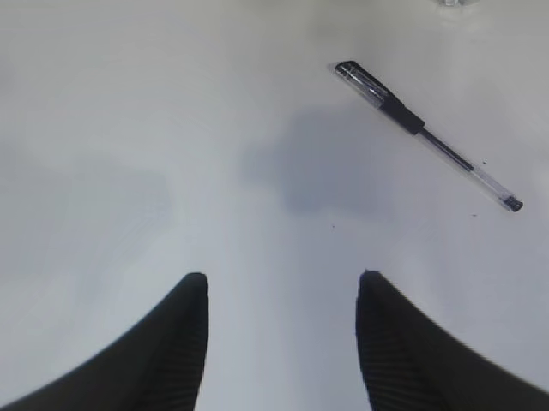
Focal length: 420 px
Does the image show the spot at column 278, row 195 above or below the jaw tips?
The spot at column 278, row 195 appears above the jaw tips in the image.
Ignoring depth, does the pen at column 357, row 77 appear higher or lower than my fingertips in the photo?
In the photo, the pen at column 357, row 77 appears higher than the fingertips.
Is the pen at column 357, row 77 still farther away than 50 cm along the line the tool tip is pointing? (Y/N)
N
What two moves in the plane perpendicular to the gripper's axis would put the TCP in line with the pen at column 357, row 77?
Move the gripper 5.0 cm right and 4.4 cm up.
